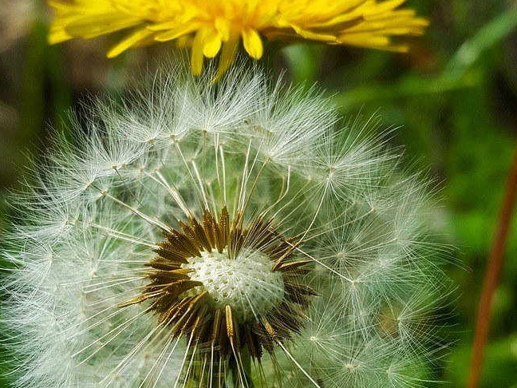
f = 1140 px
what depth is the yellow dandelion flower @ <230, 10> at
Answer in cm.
12.5 cm.
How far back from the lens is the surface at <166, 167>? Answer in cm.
13.6 cm.
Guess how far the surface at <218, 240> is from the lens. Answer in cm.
12.5 cm.
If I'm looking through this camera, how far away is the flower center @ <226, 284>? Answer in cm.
12.0 cm.
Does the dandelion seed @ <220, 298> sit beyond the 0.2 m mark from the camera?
No.
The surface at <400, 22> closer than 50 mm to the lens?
No.
